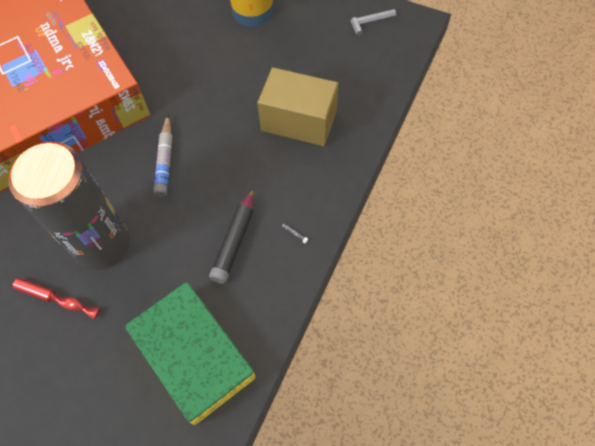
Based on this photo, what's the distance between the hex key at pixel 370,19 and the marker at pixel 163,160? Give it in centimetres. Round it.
27 cm
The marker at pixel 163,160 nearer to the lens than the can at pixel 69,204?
No.
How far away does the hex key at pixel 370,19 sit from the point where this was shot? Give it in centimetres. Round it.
The camera is 64 cm from the hex key at pixel 370,19.
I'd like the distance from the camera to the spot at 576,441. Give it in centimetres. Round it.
Approximately 118 cm.
